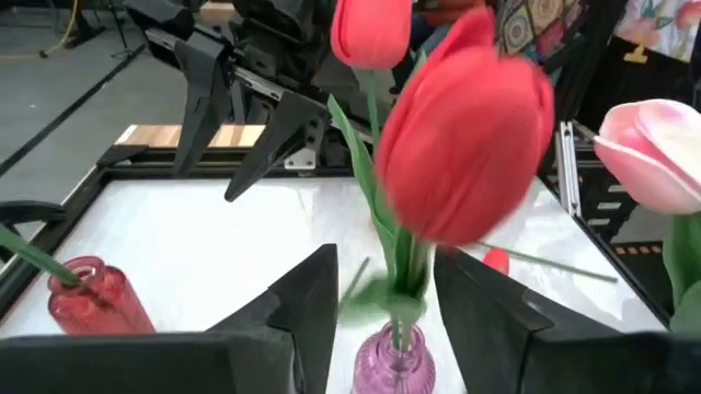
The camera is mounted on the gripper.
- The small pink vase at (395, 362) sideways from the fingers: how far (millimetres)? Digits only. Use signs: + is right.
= +18
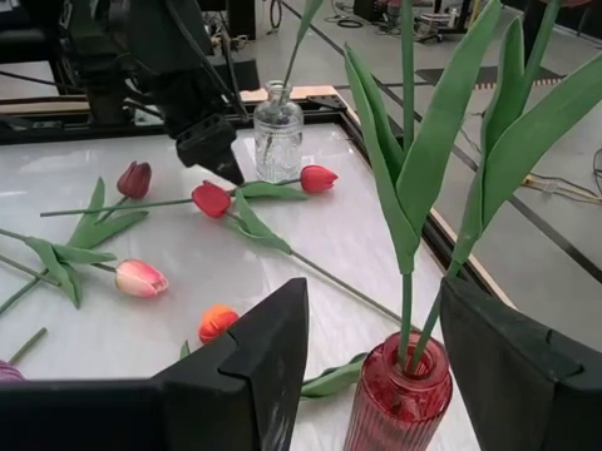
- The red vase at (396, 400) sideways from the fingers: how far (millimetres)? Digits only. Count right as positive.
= +19
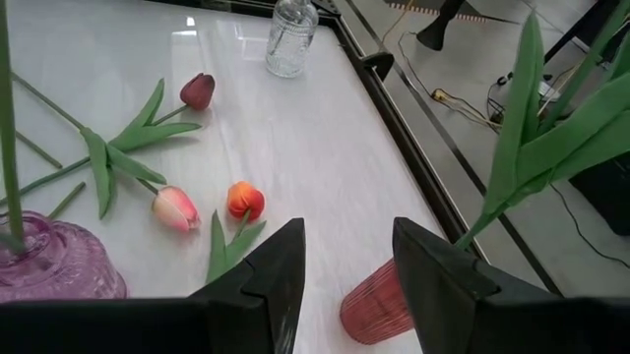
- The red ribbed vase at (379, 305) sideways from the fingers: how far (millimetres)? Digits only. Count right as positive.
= +36
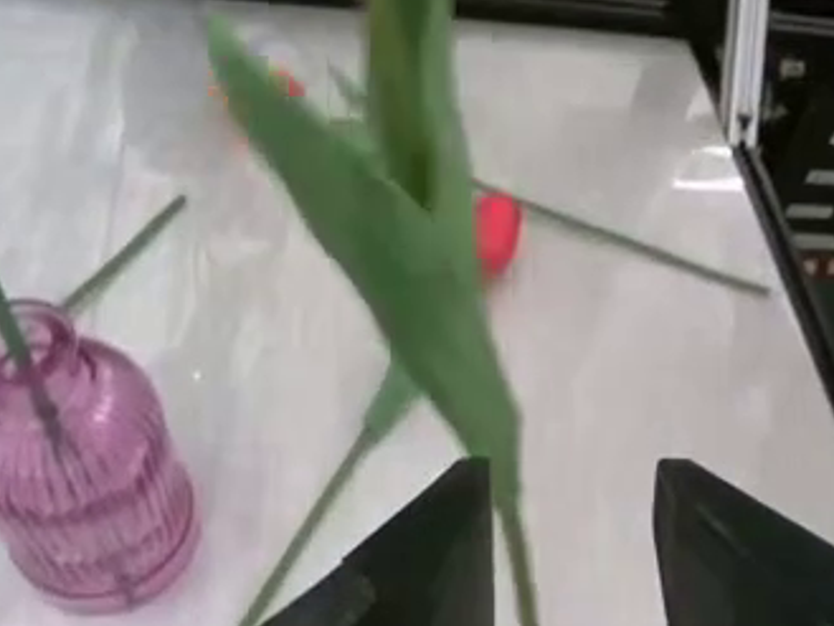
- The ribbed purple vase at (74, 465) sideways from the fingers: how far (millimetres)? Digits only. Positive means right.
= -134
